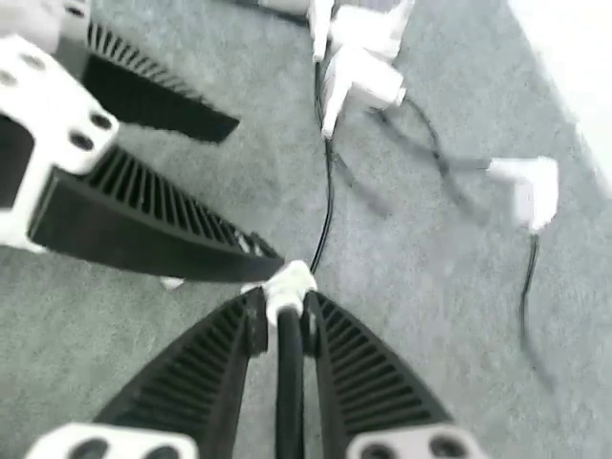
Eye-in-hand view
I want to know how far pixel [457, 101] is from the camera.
37.1 cm

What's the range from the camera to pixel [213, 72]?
28.3 cm

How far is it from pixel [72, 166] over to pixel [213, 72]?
20.6 cm

